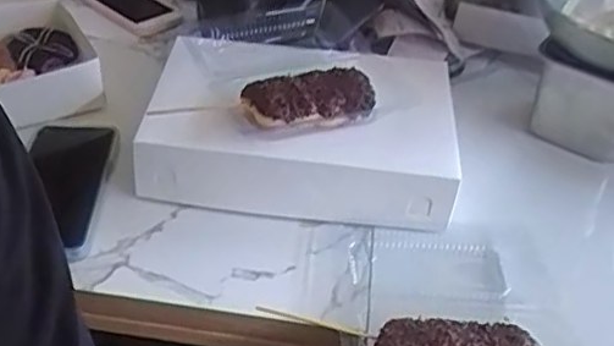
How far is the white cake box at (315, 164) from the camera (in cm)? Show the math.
Opposite edges: (134, 135), (460, 164)
True size ≈ 29.8 cm
Apparent size = sqrt((460 - 134)^2 + (164 - 135)^2) = 327 px
Focal length ≈ 730 px
Distance from the camera = focal length * true size / apparent size = 730 * 29.8 / 327 = 66.5 cm
